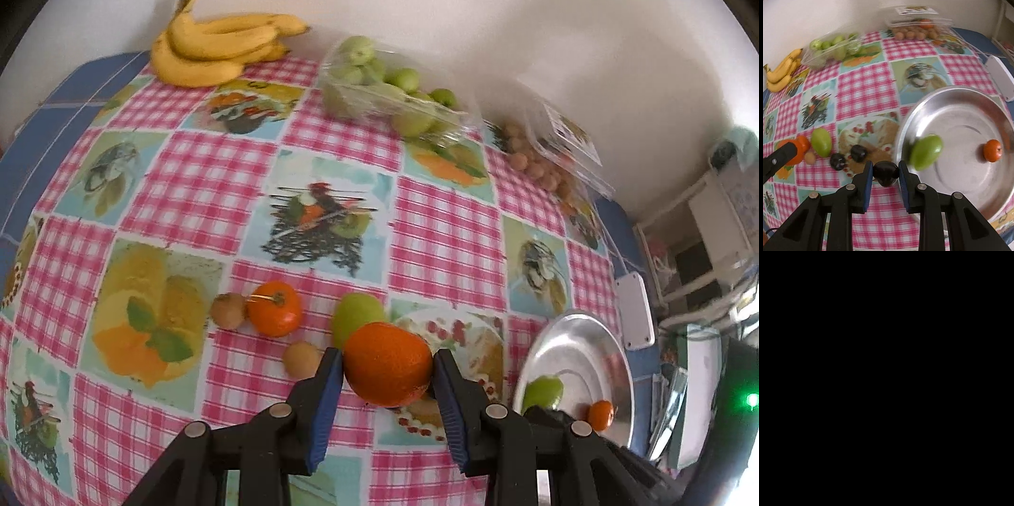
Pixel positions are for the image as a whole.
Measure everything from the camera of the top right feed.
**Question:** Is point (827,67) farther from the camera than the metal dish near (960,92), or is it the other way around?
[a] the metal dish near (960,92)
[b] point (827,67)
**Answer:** [b] point (827,67)

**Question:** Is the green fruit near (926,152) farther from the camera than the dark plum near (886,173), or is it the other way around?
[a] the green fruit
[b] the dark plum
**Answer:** [a] the green fruit

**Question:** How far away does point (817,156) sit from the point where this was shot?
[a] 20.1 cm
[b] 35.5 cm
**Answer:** [a] 20.1 cm

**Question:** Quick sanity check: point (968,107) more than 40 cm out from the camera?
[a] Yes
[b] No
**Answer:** [b] No

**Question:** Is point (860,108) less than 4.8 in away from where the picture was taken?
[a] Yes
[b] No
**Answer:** [b] No

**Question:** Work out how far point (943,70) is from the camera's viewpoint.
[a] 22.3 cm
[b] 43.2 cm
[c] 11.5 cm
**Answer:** [a] 22.3 cm

